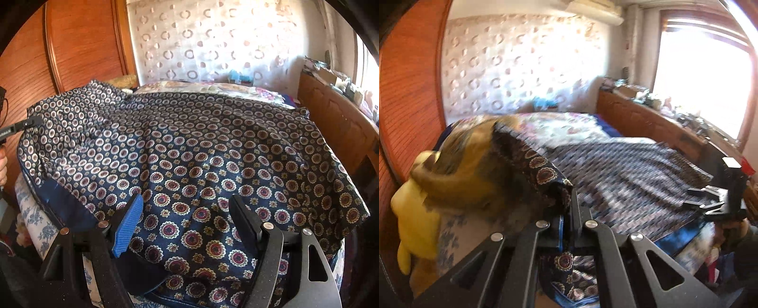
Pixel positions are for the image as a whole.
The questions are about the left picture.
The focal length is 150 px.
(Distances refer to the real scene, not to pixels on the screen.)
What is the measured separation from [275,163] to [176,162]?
0.397 feet

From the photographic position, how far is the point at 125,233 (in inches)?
2.97

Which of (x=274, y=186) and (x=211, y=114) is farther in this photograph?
(x=211, y=114)

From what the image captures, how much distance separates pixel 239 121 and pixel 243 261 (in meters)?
0.198

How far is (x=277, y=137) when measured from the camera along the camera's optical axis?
6.85 inches

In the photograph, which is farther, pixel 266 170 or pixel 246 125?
pixel 246 125

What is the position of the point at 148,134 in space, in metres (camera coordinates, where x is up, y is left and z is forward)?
(0.035, 0.058, 0.225)

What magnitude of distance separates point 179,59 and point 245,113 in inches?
77.60

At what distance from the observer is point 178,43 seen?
5.068ft

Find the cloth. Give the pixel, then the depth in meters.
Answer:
(201, 147), 0.188 meters

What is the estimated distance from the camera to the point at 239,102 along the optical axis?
0.871 feet

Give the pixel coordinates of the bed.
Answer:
(30,213)

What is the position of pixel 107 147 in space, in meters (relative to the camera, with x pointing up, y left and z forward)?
(0.016, 0.128, 0.215)

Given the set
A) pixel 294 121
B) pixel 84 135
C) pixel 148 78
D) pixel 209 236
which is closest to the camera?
pixel 209 236

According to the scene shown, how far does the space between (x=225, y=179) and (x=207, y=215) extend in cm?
4.5

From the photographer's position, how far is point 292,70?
1289 millimetres

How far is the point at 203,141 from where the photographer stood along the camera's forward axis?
196 mm

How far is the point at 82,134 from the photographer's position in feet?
0.810

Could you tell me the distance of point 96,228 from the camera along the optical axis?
0.065 metres
